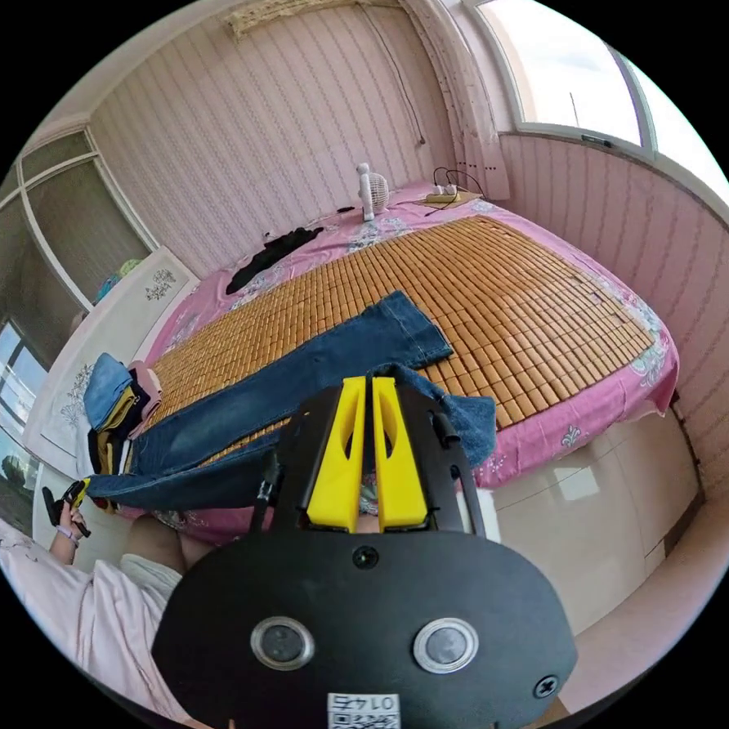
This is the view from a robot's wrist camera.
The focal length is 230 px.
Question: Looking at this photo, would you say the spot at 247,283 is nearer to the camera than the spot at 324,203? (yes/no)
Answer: yes

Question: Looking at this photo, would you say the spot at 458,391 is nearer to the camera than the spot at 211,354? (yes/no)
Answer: yes

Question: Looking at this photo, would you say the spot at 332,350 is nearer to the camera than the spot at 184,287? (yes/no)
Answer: yes

